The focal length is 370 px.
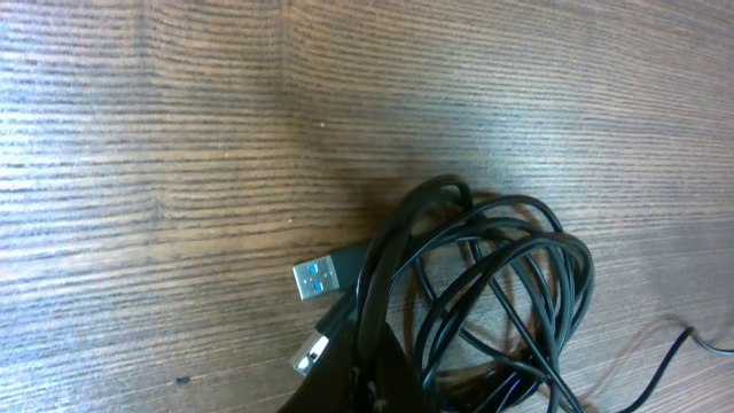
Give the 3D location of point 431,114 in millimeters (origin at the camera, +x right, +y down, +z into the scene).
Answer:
(23, -34, 136)

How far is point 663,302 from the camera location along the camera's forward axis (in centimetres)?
23.3

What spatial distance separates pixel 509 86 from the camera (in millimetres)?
149

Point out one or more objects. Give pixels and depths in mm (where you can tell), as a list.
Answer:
- blue-tongued USB plug (326, 278): 125 mm
- cables (493, 288)

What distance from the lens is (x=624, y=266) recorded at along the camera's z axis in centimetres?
20.7

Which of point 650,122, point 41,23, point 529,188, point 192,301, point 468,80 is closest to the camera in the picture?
point 41,23

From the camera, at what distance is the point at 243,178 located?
114mm

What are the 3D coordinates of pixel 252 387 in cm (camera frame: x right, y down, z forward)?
(-4.0, 6.3, 12.9)

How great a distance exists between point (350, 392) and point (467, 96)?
0.376 ft

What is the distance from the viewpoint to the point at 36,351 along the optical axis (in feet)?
0.329

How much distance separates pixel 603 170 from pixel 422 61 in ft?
0.379

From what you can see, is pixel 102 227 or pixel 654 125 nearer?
pixel 102 227

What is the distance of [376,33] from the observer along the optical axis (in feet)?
0.399

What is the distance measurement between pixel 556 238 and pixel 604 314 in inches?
3.47

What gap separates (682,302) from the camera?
244 mm

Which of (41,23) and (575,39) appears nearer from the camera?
(41,23)

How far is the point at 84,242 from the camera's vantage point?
100mm

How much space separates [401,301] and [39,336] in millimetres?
113
